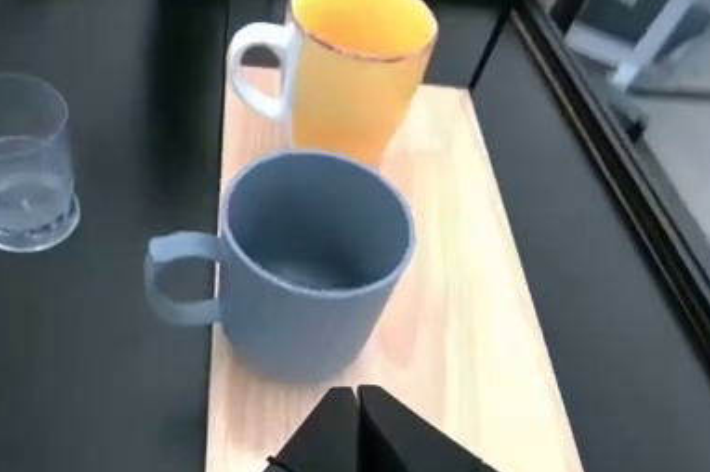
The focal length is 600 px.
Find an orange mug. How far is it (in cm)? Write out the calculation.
Pixel: (322, 45)
Edge pixels: (254, 22), (411, 96)
Size in the image = √((411 − 254)² + (96 − 22)²) = 174 px
Physical size ≈ 10.1 cm
Distance from the camera = focal length × physical size ÷ size in the image = 600 × 10.1 ÷ 174 = 34.8 cm
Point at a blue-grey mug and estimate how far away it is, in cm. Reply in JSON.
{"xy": [311, 249], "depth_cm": 33.0}
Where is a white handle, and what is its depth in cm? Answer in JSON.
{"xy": [261, 34], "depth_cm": 35.0}
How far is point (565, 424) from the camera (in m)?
0.332
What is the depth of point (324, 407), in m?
0.094
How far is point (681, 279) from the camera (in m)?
0.464
